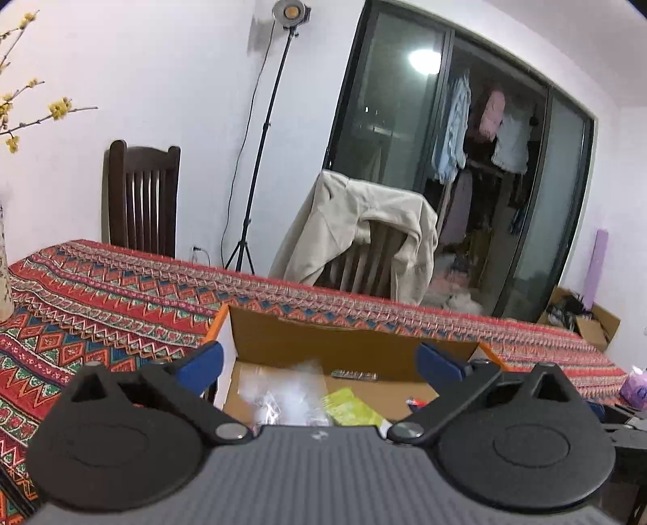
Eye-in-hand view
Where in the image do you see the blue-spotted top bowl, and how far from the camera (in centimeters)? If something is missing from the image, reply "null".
null
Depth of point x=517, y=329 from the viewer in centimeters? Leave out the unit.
61.3
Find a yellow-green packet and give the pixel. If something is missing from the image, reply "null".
x=348, y=408
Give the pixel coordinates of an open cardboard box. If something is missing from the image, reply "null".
x=348, y=343
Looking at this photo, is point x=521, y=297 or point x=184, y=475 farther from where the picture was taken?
point x=521, y=297
